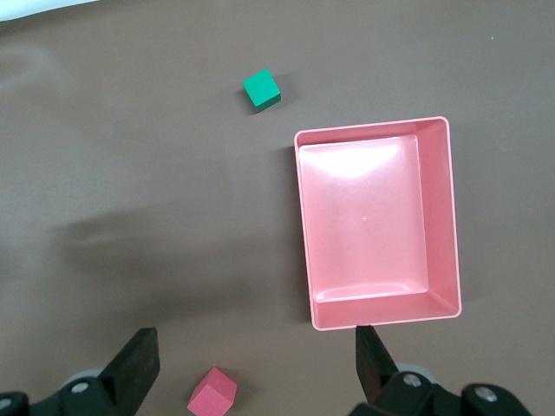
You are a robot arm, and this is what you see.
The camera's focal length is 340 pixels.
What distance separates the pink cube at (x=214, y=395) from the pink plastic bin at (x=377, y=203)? Roughly 17.8 inches.
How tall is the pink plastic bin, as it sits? Roughly 3.4 inches.
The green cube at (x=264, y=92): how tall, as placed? Roughly 1.8 inches.
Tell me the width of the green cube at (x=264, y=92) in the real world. Roughly 1.9 inches.
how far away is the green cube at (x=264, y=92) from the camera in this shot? Roughly 22.3 inches.
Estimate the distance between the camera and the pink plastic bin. Roughly 24.4 inches.
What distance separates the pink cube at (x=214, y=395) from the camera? Roughly 23.3 inches.
